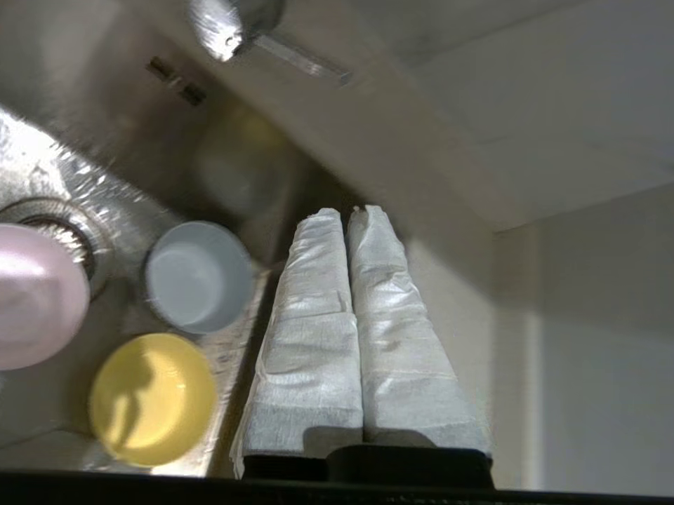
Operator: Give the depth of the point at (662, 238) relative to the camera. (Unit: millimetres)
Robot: ~508 millimetres
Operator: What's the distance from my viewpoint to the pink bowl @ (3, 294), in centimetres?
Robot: ~38.2 centimetres
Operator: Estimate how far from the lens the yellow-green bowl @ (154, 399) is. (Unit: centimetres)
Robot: ~45.1 centimetres
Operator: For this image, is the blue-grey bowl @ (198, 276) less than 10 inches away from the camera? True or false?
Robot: False
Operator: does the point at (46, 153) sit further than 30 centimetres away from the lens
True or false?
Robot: True
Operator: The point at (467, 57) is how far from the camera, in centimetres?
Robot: ~42.8 centimetres
